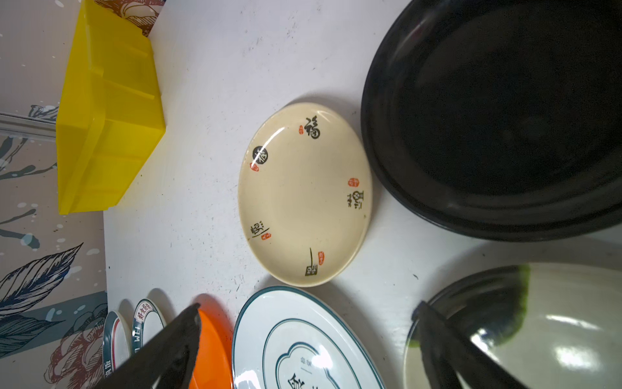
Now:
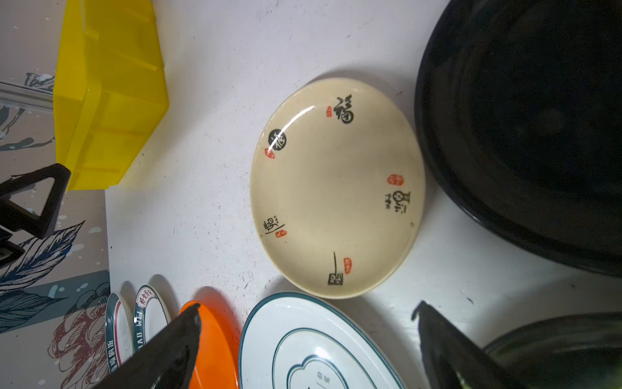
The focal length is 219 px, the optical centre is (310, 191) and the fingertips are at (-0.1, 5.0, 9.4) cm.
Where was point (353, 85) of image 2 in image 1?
[317, 108]
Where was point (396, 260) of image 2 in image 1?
[354, 247]
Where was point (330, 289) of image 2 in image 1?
[307, 279]
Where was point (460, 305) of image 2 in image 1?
[408, 282]
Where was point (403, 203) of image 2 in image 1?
[359, 201]
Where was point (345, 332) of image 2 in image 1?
[323, 317]
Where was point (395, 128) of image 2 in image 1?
[349, 141]
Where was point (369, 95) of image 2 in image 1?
[329, 116]
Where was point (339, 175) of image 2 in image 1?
[311, 182]
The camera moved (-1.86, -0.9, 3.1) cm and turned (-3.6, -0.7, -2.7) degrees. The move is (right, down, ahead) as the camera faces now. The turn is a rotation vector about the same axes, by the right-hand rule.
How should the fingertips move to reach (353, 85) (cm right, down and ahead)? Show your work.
Same point in image 1: (317, 108)
Lens distortion: small
Without the rotation = (317, 108) rotated by (3.6, 0.7, 2.7) degrees = (324, 92)
Shift in x = 324 − 353 = -29 px
Pixels from centre = 324 − 310 = 14 px
Depth = (focal length × move right − pixels from centre × move ahead) / shift = (219 × (-1.86) − 14 × 3.1) / (-29) = (-407.34 − 43.4) / (-29) = -450.74 / (-29) = 15.5 cm
Right of the camera ≈ 3.1 cm
Down from the camera ≈ -7.0 cm
Offset = (right, down, depth) − fingertips = (3.1, -7.0, 15.5) − (-0.1, 5.0, 9.4) = (3.2, -12.0, 6.1) cm
Would the fingertips close on that exact spot? no
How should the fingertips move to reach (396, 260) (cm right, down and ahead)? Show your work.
Same point in image 1: (354, 247)
Lens distortion: small
Without the rotation = (354, 247) rotated by (3.6, 0.7, 2.7) degrees = (354, 235)
Shift in x = 354 − 396 = -42 px
Pixels from centre = 354 − 310 = 44 px
Depth = (focal length × move right − pixels from centre × move ahead) / shift = (219 × (-1.86) − 44 × 3.1) / (-42) = (-407.34 − 136.4) / (-42) = -543.74 / (-42) = 12.9 cm
Right of the camera ≈ 5.1 cm
Down from the camera ≈ 3.8 cm
Offset = (right, down, depth) − fingertips = (5.1, 3.8, 12.9) − (-0.1, 5.0, 9.4) = (5.2, -1.2, 3.5) cm
Would the fingertips close on that exact spot? no
